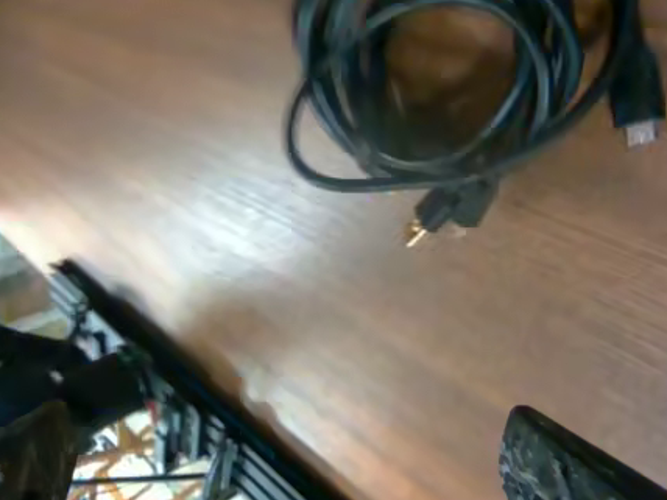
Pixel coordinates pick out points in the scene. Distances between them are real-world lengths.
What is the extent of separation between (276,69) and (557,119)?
17.2cm

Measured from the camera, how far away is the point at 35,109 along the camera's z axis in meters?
0.543

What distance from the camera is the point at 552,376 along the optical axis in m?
0.248

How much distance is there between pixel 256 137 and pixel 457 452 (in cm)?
22.9

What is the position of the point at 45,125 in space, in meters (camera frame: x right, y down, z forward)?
(-0.318, -0.138, 0.532)

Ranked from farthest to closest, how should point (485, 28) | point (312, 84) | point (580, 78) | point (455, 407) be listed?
point (455, 407) > point (312, 84) > point (485, 28) > point (580, 78)

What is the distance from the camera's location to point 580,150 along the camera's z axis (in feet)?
0.709

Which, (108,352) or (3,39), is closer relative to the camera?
(108,352)

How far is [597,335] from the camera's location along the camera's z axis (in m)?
0.231

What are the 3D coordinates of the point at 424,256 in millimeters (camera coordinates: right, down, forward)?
(48, 3, 275)

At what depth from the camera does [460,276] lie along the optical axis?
0.868 feet

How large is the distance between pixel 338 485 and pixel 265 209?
0.685 ft

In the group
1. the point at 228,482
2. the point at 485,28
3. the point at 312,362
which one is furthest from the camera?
the point at 228,482

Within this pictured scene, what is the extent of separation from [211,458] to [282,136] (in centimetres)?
28.7

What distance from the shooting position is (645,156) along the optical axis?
203 millimetres

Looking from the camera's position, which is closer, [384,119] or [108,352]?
[384,119]

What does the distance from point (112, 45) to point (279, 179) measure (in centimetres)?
21.3

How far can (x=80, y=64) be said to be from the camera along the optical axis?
0.452 meters

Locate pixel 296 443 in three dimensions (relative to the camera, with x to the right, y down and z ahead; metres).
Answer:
(-0.029, 0.150, 0.390)

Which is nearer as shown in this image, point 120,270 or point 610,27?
point 610,27

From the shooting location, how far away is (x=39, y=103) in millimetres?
529

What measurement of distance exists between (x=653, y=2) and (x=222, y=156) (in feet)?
0.841

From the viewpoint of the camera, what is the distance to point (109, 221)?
0.492 m
